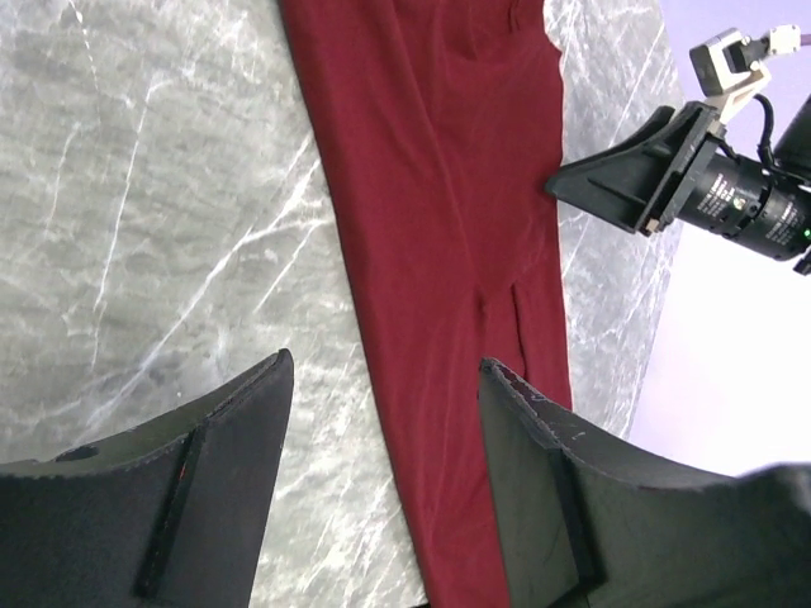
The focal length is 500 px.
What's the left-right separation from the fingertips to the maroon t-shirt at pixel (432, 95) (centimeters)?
My estimate is 2.1 centimeters right.
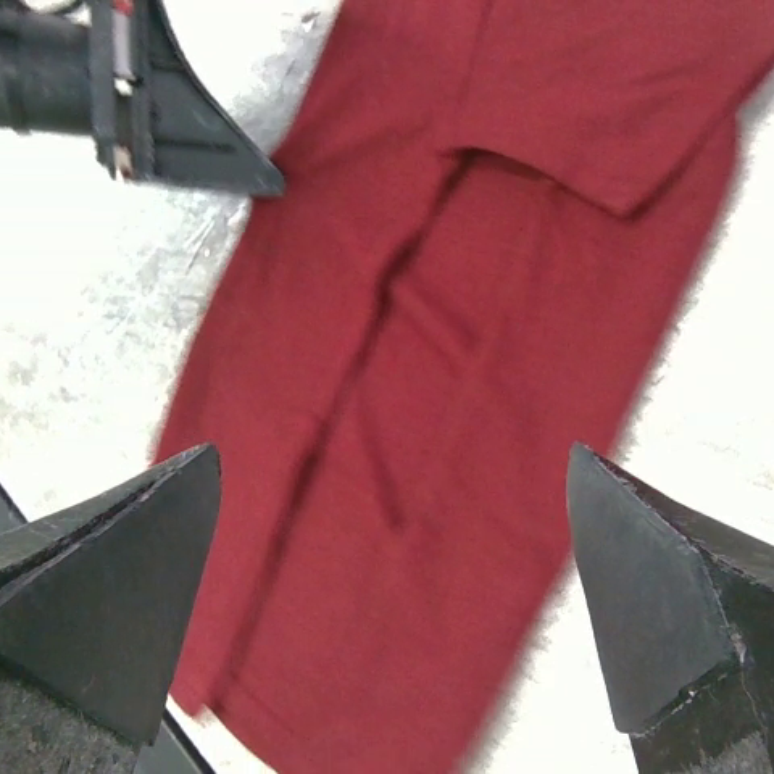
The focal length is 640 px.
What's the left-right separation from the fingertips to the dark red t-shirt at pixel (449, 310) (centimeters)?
My estimate is 2.3 centimeters right.
